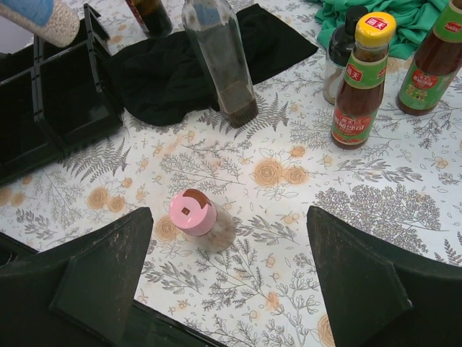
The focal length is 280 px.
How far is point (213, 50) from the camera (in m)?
0.330
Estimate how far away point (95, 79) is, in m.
0.480
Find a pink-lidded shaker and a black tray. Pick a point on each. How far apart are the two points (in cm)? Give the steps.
Pink-lidded shaker: at (203, 220), depth ≈ 30.6 cm
Black tray: at (60, 104), depth ≈ 54.1 cm
Offset across the image ≈ 35.2 cm
Depth offset = 54.1 - 30.6 = 23.5 cm
Straight-line distance = sqrt(offset across the image^2 + depth offset^2) = sqrt(35.2^2 + 23.5^2) = 42.3 cm
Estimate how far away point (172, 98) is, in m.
0.466
